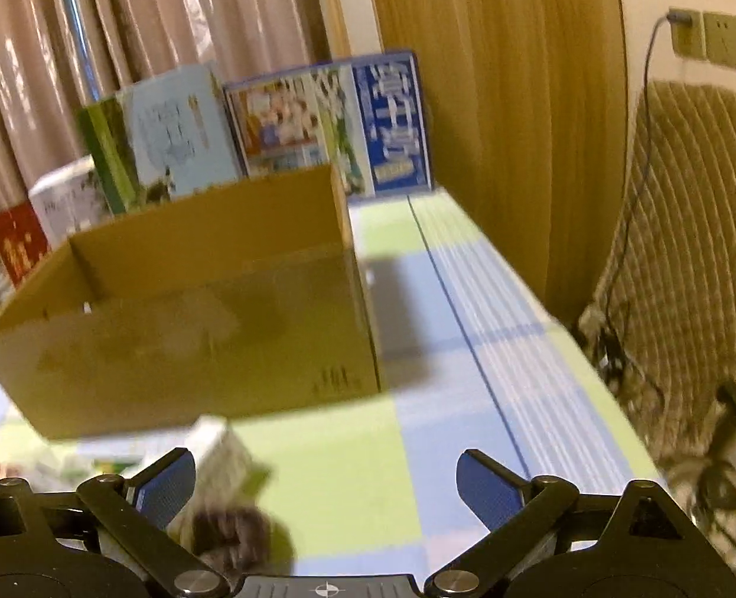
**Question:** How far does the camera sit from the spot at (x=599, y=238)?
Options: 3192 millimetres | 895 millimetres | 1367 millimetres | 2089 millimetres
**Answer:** 895 millimetres

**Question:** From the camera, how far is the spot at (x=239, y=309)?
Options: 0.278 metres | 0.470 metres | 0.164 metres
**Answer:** 0.278 metres

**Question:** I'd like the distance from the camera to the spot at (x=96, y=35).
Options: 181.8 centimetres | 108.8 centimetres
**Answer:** 108.8 centimetres

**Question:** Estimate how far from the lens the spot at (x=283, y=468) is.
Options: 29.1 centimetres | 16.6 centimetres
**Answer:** 29.1 centimetres

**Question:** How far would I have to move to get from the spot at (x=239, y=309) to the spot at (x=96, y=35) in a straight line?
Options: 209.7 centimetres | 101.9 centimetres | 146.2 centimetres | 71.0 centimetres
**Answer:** 146.2 centimetres

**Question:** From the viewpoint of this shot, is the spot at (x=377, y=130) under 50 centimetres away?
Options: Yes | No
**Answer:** No

